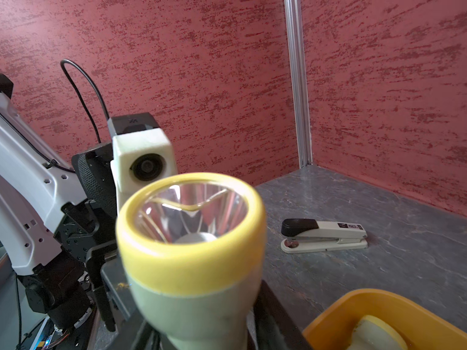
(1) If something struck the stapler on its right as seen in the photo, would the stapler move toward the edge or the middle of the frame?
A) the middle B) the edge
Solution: A
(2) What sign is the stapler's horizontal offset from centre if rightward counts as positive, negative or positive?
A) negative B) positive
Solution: B
